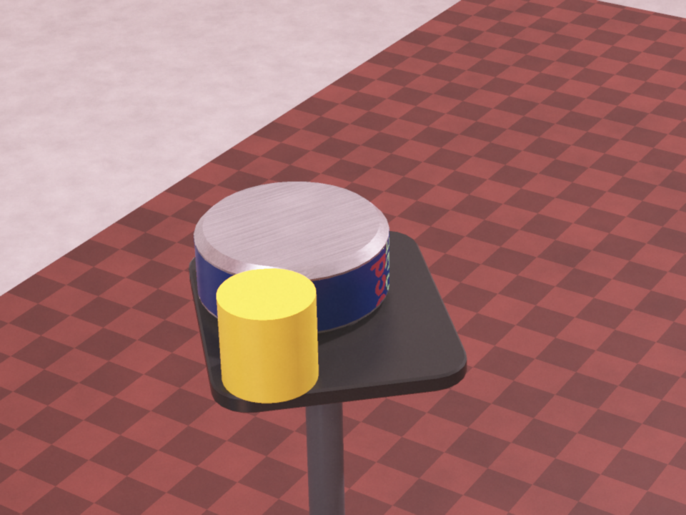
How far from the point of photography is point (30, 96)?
129.40 inches

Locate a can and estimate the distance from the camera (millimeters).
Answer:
(300, 243), 691 millimeters

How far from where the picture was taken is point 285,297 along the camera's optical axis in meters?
0.645

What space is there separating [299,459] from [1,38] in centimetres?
275.3

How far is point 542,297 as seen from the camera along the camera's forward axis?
3.668 ft

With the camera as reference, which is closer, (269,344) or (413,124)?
(269,344)

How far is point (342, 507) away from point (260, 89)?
2.576 m

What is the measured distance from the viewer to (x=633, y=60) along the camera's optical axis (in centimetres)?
146.6

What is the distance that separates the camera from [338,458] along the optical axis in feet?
2.450

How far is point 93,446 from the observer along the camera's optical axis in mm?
979

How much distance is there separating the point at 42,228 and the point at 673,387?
6.340 feet

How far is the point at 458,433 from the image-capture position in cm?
98.4

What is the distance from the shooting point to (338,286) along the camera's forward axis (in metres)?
0.679

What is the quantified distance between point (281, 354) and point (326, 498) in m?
0.138

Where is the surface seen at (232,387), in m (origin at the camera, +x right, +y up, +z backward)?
(-0.044, -0.052, -0.654)

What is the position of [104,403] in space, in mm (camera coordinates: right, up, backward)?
(-149, -91, -1018)

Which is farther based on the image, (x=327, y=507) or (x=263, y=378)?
(x=327, y=507)

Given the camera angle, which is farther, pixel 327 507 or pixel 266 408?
pixel 327 507
